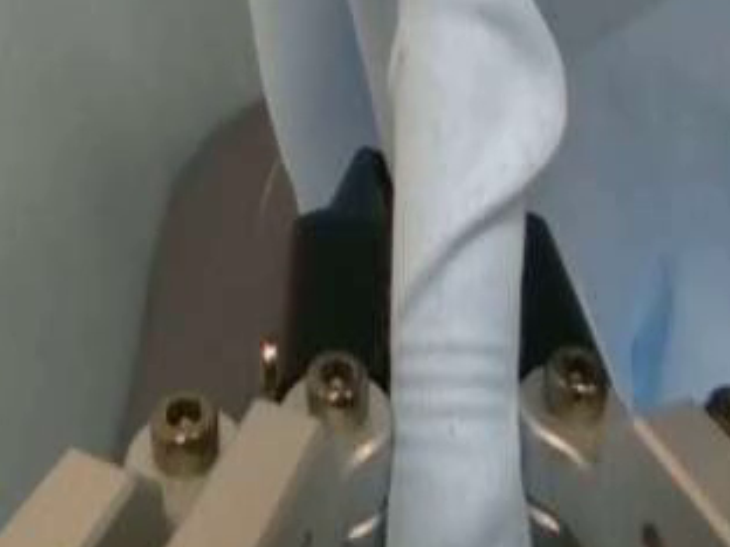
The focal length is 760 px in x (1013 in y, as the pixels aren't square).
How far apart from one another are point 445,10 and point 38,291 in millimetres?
565

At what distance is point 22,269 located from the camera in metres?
0.583

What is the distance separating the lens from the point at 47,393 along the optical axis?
601mm

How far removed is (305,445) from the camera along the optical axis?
0.274ft

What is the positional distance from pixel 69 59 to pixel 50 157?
75 mm

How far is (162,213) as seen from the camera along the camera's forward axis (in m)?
0.758

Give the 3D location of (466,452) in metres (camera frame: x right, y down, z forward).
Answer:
(0.013, 0.017, 0.100)

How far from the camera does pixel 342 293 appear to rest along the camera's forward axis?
0.369 ft

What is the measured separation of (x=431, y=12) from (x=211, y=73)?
65.9 centimetres

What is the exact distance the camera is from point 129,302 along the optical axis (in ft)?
2.332

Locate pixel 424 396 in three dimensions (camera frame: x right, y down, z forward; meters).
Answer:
(0.008, 0.012, 0.102)

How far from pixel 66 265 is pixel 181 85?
0.601ft

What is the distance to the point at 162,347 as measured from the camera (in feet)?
2.318

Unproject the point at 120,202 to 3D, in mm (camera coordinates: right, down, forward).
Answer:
(-232, -51, 710)

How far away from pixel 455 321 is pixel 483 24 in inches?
1.22

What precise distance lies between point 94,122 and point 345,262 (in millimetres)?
622

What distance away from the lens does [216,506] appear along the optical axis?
0.251ft

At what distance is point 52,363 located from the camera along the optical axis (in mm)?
610
